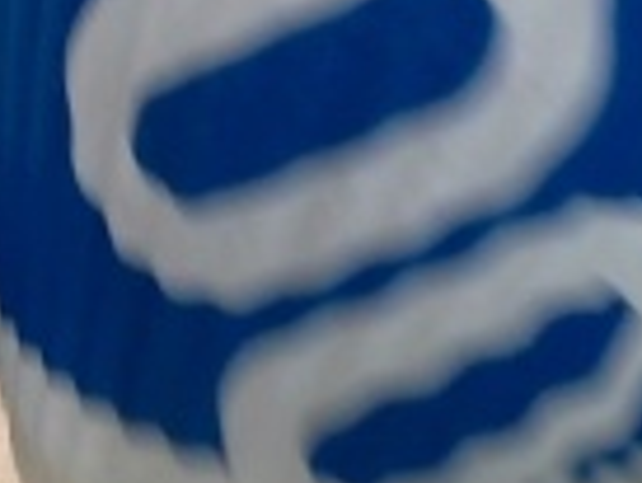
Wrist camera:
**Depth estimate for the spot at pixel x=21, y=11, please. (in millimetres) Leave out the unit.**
71

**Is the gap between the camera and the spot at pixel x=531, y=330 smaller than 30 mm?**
no

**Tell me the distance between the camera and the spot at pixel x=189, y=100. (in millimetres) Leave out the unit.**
68

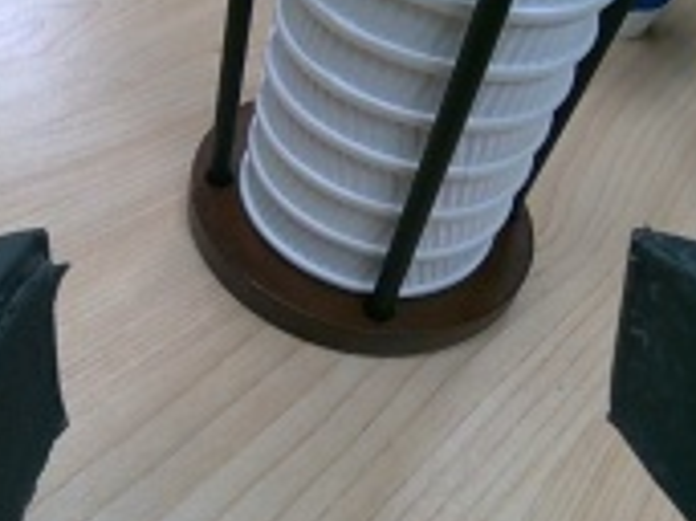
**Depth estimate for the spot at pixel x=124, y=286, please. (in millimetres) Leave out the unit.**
243

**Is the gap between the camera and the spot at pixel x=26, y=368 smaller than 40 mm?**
no

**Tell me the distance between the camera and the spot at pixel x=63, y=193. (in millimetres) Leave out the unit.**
261

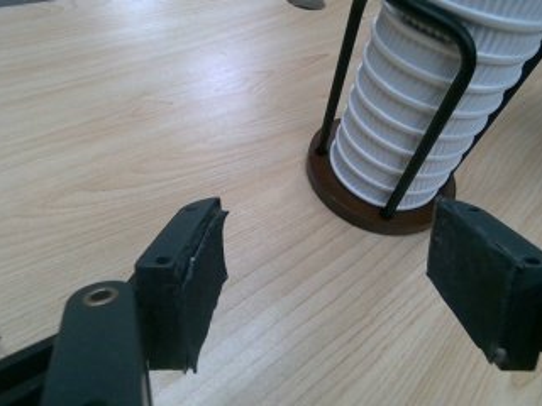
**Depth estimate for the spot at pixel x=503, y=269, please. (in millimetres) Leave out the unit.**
69

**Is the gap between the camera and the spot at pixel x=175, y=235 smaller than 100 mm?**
yes

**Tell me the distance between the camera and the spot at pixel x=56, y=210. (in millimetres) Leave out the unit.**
214

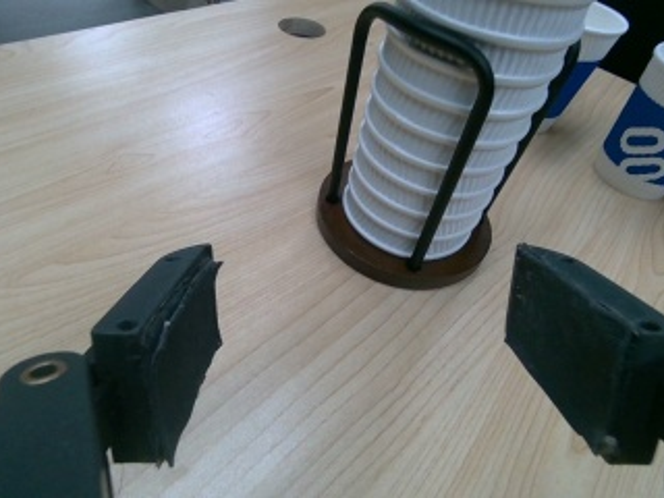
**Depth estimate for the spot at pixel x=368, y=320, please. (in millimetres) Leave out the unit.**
231

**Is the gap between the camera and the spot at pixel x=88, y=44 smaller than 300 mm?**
no

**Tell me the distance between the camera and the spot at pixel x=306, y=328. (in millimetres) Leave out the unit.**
221

